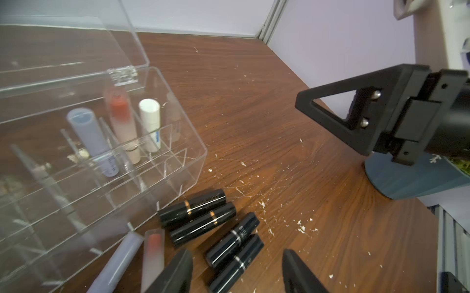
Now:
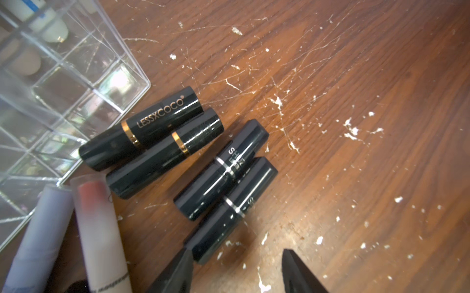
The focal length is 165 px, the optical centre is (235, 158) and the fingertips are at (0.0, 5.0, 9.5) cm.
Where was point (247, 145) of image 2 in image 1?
[249, 226]
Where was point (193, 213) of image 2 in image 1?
[216, 263]
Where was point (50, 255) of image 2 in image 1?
[116, 283]
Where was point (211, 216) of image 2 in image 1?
[225, 268]
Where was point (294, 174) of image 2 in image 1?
[271, 249]
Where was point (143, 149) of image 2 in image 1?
[190, 219]
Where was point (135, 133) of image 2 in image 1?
[191, 208]
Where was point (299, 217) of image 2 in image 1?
[274, 280]
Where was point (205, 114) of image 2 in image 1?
[227, 204]
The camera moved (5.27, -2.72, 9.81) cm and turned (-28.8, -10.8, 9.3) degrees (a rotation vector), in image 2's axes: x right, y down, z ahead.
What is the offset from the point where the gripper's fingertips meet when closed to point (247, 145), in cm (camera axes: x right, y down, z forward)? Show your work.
Same point in image 1: (249, 226)
Lens distortion: small
Corrected for the turn = (249, 226) rotated by (28.8, 10.8, -9.3) degrees = (284, 135)
Disparity in x = 284 − 247 = 37 px
Pixels from centre = 284 − 235 = 49 px
Depth = (focal length × move right − pixels from centre × move ahead) / disparity = (165 × 5.27 − 49 × 9.81) / 37 = (869.55 − 480.69) / 37 = 388.86 / 37 = 10.5 cm
Right of the camera = (x − centre x) × depth / focal length = (247 − 235) × 10.5 / 165 = 0.8 cm
Down from the camera = (y − centre y) × depth / focal length = (145 − 158) × 10.5 / 165 = -0.8 cm
Offset = (right, down, depth) − fingertips = (0.8, -0.8, 10.5) − (0.0, 5.0, 9.5) = (0.8, -5.8, 1.0) cm
Would the fingertips close on that exact spot? no
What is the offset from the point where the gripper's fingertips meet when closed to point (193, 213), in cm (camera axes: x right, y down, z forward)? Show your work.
Same point in image 1: (216, 263)
Lens distortion: small
Corrected for the turn = (216, 263) rotated by (28.8, 10.8, -9.3) degrees = (257, 168)
Disparity in x = 257 − 193 = 64 px
Pixels from centre = 257 − 235 = 22 px
Depth = (focal length × move right − pixels from centre × move ahead) / disparity = (165 × 5.27 − 22 × 9.81) / 64 = (869.55 − 215.82) / 64 = 653.73 / 64 = 10.2 cm
Right of the camera ≈ -2.5 cm
Down from the camera ≈ 3.1 cm
Offset = (right, down, depth) − fingertips = (-2.5, 3.1, 10.2) − (0.0, 5.0, 9.5) = (-2.5, -1.9, 0.7) cm
Would the fingertips close on that exact spot? maybe
